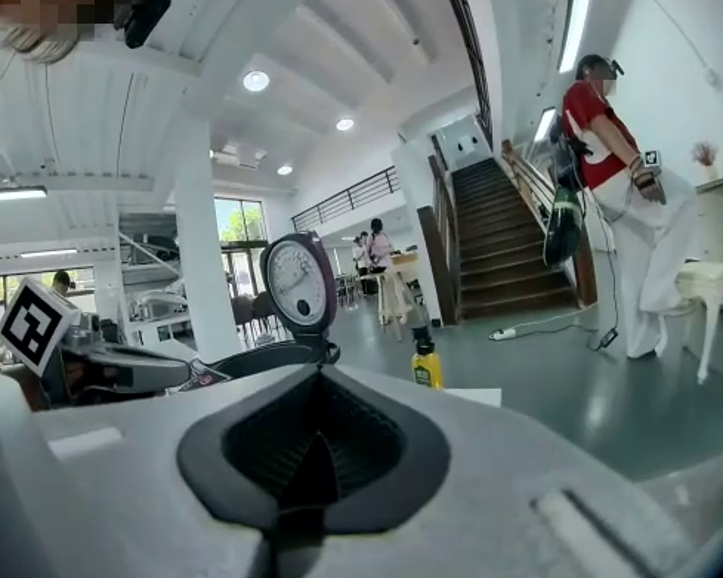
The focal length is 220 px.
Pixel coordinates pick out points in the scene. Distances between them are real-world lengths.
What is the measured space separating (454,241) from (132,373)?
353.5 cm

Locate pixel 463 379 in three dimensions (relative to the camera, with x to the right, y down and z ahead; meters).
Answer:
(0.695, 0.615, 1.471)

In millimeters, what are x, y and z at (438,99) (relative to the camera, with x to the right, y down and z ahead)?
(2187, -4687, 4461)

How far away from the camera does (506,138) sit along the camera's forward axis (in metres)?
3.04

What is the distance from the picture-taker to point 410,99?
4.66 metres

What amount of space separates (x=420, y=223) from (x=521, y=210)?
80.74 inches

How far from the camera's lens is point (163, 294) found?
1467 millimetres

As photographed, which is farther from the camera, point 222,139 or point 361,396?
point 222,139

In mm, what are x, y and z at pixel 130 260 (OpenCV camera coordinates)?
(-1612, -138, 1067)

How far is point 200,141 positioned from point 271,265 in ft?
5.22

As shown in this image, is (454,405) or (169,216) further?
(169,216)

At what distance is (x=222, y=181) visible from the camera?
5.11 meters

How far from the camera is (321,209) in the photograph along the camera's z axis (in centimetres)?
697.2

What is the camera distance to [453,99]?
439.9 cm

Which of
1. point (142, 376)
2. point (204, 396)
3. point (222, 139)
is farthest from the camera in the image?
point (222, 139)

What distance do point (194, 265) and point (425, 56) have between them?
21.664 ft

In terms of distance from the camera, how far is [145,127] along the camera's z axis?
3.855ft

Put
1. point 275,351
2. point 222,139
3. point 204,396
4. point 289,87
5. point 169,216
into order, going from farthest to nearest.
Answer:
1. point 222,139
2. point 289,87
3. point 169,216
4. point 275,351
5. point 204,396

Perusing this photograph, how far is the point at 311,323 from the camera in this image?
57.7 cm

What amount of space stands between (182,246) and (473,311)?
2.75 metres

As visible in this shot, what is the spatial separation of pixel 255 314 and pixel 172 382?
3.43 metres

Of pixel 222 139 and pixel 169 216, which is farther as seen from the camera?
pixel 222 139

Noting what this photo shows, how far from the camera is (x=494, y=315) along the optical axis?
7.324ft
